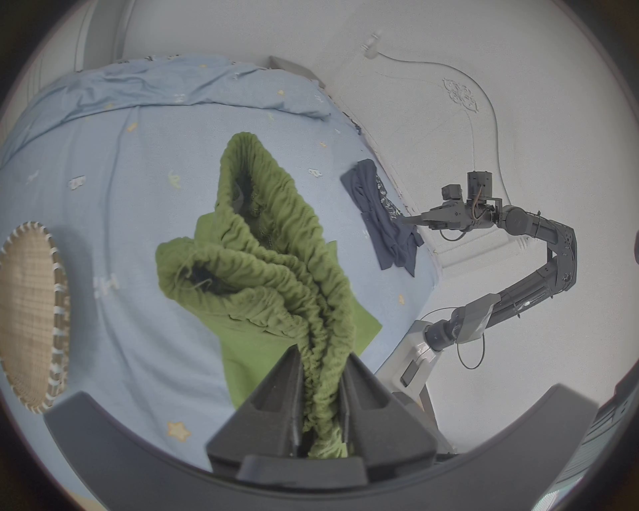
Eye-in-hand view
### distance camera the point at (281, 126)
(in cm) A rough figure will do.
50

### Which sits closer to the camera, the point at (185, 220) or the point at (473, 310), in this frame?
point at (185, 220)

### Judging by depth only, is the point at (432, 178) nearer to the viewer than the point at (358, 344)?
No.

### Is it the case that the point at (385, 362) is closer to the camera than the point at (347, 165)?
Yes.

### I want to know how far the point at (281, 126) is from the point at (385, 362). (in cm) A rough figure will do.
79

